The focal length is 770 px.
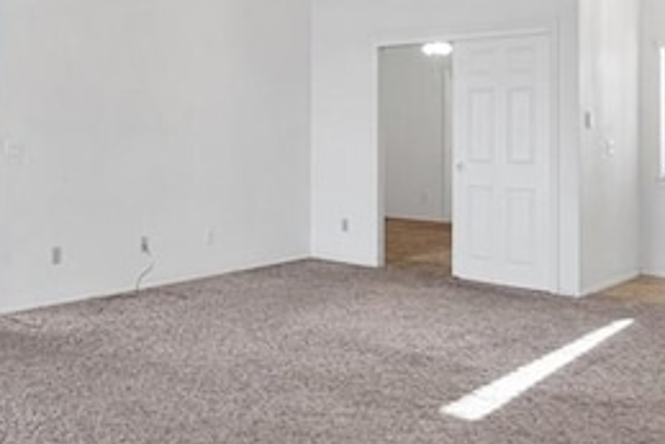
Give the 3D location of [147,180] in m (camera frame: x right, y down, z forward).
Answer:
(-1.51, -0.33, 6.14)

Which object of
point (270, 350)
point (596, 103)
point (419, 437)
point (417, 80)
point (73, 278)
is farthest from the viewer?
point (417, 80)

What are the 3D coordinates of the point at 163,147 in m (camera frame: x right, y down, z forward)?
(-1.41, -0.61, 6.25)

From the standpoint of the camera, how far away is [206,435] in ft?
11.1

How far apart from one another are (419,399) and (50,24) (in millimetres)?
3538

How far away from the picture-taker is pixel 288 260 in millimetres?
7622

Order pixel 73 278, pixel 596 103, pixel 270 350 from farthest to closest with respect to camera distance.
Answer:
pixel 596 103
pixel 73 278
pixel 270 350

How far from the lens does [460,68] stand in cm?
697

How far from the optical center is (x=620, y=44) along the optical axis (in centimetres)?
707

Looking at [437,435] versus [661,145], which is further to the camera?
[661,145]

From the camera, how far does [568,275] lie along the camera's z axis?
21.6 feet

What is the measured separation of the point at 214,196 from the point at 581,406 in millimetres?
3620

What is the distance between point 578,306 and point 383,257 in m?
2.03

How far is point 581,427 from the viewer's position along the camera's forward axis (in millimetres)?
3798

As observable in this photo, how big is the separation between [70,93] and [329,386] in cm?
291

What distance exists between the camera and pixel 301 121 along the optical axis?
7721mm

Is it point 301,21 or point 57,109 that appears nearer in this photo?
point 57,109

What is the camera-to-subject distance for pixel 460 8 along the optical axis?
6845 mm

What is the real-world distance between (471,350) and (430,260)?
317 cm

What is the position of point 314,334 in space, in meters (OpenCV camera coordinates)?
(-0.15, 0.69, 5.06)

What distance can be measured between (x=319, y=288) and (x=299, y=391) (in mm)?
2462

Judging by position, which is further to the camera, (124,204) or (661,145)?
(661,145)

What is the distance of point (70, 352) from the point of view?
14.4ft
